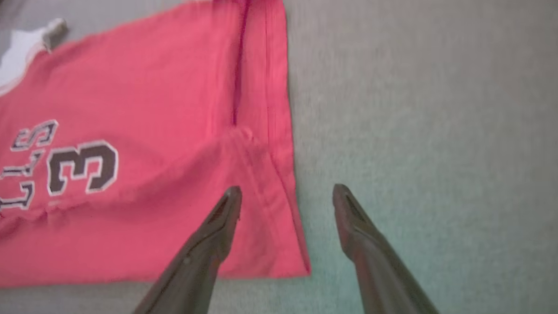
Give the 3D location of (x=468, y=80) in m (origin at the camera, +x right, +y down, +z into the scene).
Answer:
(0.119, -0.048, 0.141)

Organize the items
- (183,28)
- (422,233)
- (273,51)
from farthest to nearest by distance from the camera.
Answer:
(183,28) > (273,51) > (422,233)

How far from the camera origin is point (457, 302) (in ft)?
0.366

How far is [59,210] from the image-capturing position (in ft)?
0.613

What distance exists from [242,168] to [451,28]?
0.171 metres

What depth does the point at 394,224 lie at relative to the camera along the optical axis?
0.130 m

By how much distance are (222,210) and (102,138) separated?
16.8cm

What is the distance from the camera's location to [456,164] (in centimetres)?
12.9

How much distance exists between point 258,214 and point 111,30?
255mm

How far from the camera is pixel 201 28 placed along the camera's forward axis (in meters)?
0.209

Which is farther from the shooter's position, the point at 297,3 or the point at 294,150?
the point at 297,3

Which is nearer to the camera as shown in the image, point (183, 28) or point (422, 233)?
point (422, 233)

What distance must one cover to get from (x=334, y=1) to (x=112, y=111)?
20.9 centimetres

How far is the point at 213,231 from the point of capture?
8.0 cm

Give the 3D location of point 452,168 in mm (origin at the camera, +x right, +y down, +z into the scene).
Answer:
(101, 6, 129)

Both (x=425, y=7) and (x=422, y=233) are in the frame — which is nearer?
(x=422, y=233)

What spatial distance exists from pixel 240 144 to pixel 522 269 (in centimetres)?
16.9

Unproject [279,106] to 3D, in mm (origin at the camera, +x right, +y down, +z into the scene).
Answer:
(0, -36, 166)

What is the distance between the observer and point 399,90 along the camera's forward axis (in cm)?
15.0

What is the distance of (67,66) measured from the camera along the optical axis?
0.242 meters

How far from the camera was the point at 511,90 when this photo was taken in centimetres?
13.3

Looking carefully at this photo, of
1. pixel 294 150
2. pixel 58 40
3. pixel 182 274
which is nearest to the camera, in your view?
pixel 182 274
